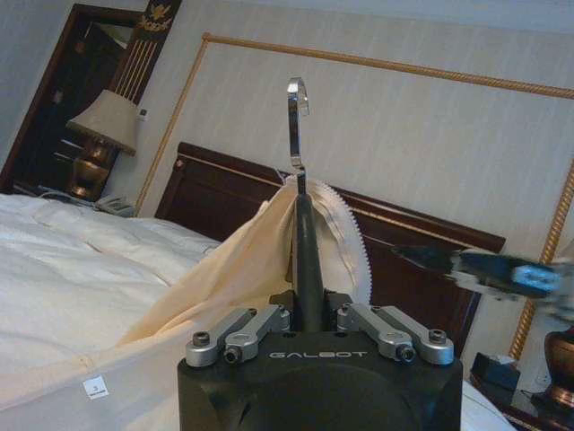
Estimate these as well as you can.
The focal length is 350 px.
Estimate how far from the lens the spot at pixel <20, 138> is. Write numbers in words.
Ten feet.
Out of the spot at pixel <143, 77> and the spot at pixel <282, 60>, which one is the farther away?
The spot at pixel <143, 77>.
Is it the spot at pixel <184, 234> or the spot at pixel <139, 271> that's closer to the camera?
The spot at pixel <139, 271>.
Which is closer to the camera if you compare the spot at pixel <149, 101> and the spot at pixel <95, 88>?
The spot at pixel <149, 101>.
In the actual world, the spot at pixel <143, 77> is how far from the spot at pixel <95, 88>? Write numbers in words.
Three feet.
